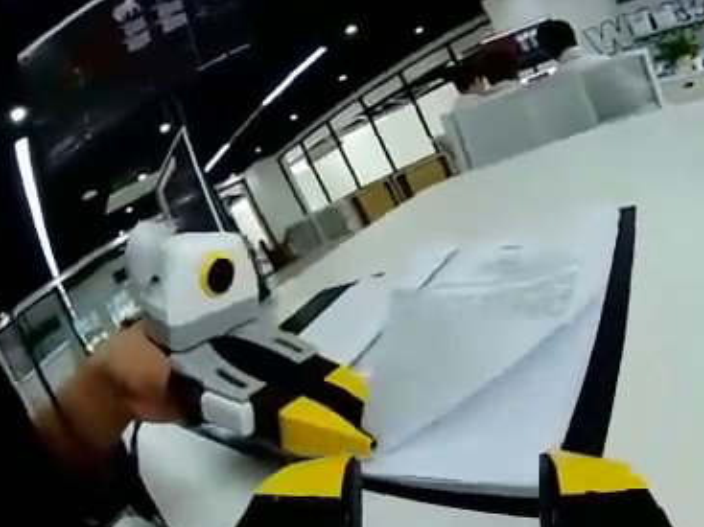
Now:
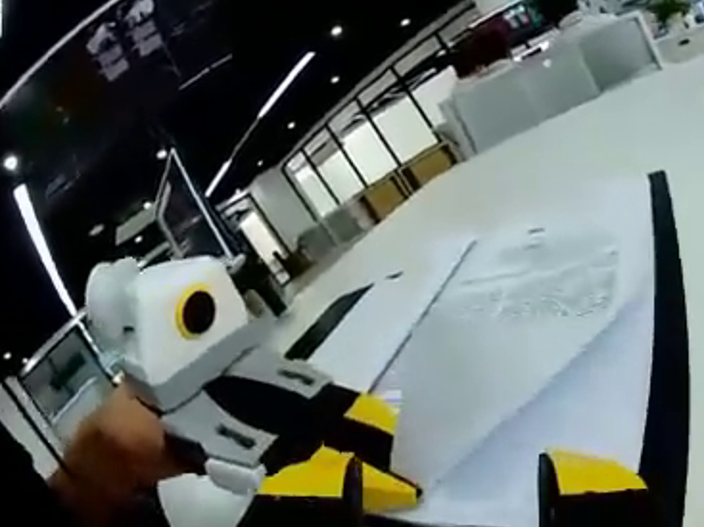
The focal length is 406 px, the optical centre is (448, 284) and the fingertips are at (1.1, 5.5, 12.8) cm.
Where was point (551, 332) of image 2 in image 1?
[512, 331]
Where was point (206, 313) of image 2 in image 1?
[226, 277]
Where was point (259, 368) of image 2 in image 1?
[258, 334]
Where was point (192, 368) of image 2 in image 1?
[204, 321]
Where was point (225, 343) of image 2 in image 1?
[234, 308]
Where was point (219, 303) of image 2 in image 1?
[237, 271]
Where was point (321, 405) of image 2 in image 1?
[306, 369]
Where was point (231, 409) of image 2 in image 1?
[230, 359]
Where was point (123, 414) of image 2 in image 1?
[131, 355]
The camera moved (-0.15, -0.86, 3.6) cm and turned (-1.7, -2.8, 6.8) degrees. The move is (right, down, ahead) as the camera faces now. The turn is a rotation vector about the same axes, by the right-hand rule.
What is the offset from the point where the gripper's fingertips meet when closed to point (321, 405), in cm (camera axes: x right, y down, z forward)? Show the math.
Match in image 1: (306, 369)
Lens distortion: small
Without the rotation = (306, 369) rotated by (1.7, 2.8, -6.8) degrees = (339, 370)
Shift in y = 370 - 405 = -35 px
Pixels from centre = 370 - 284 = 86 px
Depth = (focal length · move down - pixels from centre · move ahead) / shift = (406 · (-0.86) - 86 · 3.6) / (-35) = (-349.16 - 309.6) / (-35) = -658.76 / (-35) = 18.8 cm
Right of the camera ≈ -6.3 cm
Down from the camera ≈ 6.0 cm
Offset = (right, down, depth) - fingertips = (-6.3, 6.0, 18.8) - (1.1, 5.5, 12.8) = (-7.4, 0.5, 6.0) cm
Between the fingers? no
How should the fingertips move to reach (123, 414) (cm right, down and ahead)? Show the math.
Match in image 1: (131, 355)
Lens distortion: too large to triangulate
Depth by eye ≈ 16.3 cm
Right of the camera ≈ -18.2 cm
Down from the camera ≈ 7.3 cm
Offset = (right, down, depth) - fingertips = (-18.2, 7.3, 16.3) - (1.1, 5.5, 12.8) = (-19.3, 1.8, 3.5) cm
Between the fingers? no
